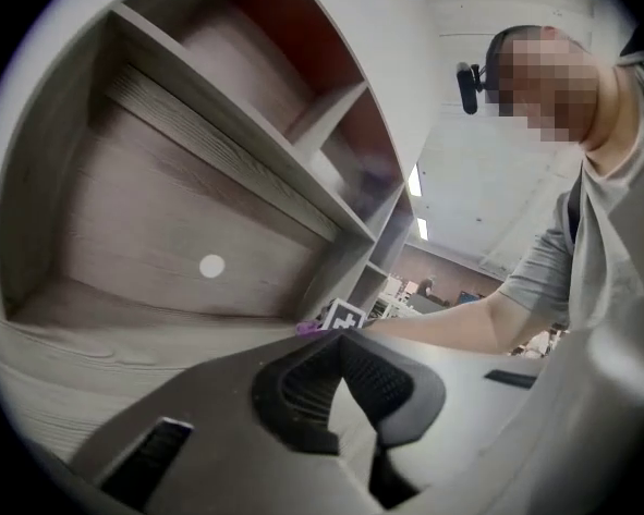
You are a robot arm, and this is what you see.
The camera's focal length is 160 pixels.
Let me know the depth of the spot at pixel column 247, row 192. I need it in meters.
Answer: It's 0.284 meters away.
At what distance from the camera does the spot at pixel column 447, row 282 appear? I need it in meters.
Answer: Somewhere near 4.297 meters.
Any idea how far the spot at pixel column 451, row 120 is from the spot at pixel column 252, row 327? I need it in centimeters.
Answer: Best guess: 242.8 centimeters.
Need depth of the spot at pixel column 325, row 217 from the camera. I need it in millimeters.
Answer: Around 435 millimeters.
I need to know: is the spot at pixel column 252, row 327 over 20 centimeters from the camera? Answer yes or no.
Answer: yes
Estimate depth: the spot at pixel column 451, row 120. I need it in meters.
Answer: About 1.151 meters.
